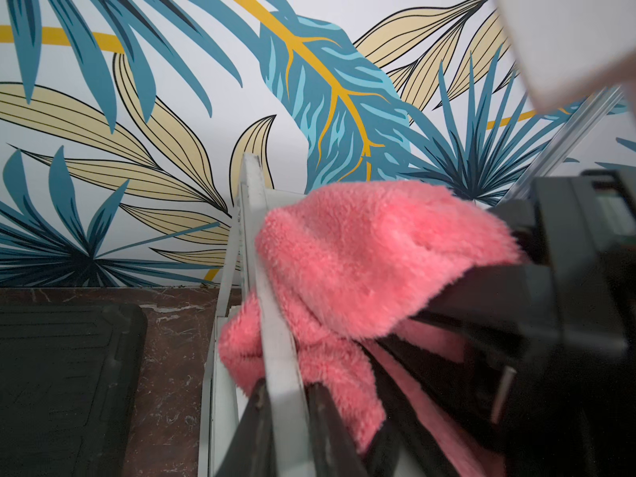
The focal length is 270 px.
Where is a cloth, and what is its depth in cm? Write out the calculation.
Pixel: (363, 251)
Edges: (297, 350), (457, 199)
Apparent size = √((457 - 297)² + (350 - 199)²) = 220 px
Real size ≈ 7.3 cm
Distance from the camera = focal length × real size / apparent size = 270 × 7.3 / 220 = 9.0 cm
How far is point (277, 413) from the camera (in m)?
0.080
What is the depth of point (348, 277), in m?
0.088
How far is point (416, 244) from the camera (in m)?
0.084
